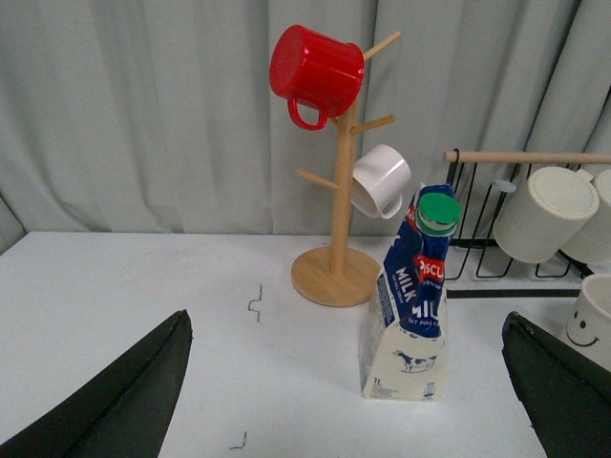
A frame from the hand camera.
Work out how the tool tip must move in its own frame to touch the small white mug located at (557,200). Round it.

26cm right, 10cm down and 29cm forward

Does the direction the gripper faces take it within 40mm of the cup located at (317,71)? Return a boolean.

true

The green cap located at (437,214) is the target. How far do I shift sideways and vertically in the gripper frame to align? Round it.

8cm right and 5cm down

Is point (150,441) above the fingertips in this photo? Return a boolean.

false

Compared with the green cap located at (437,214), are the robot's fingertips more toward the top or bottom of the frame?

bottom

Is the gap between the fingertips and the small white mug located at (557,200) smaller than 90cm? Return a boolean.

true

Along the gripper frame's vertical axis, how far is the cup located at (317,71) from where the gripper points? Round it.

3cm up

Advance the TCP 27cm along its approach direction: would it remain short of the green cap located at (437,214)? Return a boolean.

false

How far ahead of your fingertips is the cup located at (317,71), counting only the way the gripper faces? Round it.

29cm

